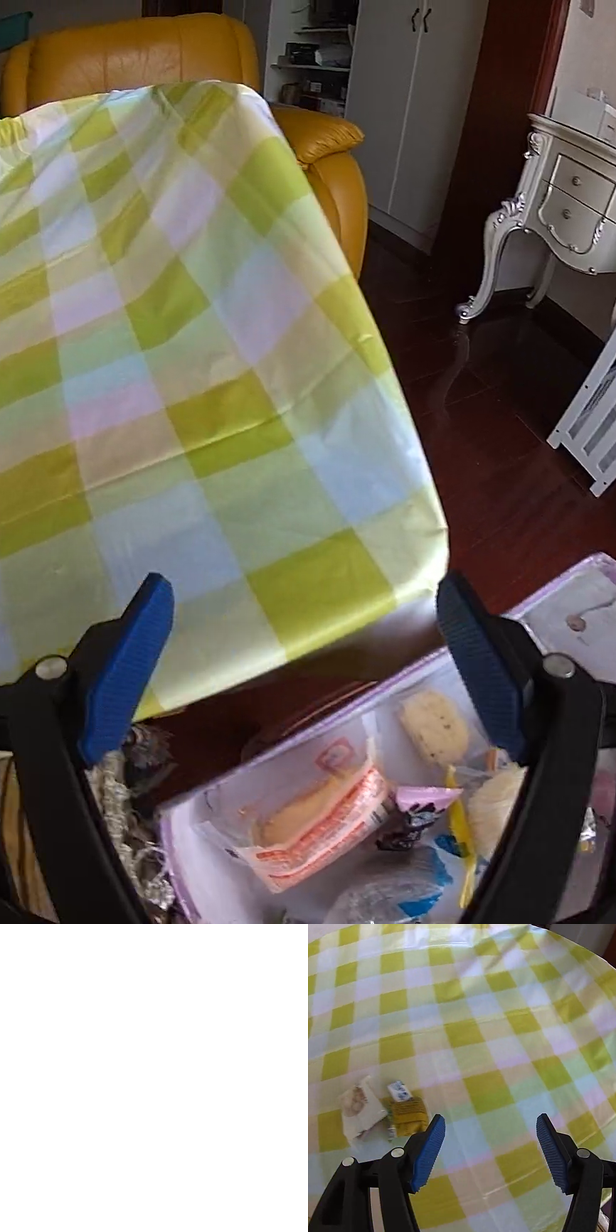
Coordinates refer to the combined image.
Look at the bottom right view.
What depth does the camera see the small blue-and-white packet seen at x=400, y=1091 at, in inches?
about 8.4 in
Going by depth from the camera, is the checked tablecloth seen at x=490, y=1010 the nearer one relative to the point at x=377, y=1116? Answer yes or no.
no
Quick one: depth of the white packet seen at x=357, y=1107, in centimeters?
about 18.9 cm
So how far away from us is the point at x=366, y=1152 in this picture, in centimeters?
about 18.3 cm
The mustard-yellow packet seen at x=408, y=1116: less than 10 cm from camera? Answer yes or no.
no
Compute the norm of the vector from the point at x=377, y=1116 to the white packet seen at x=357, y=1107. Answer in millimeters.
about 29 mm
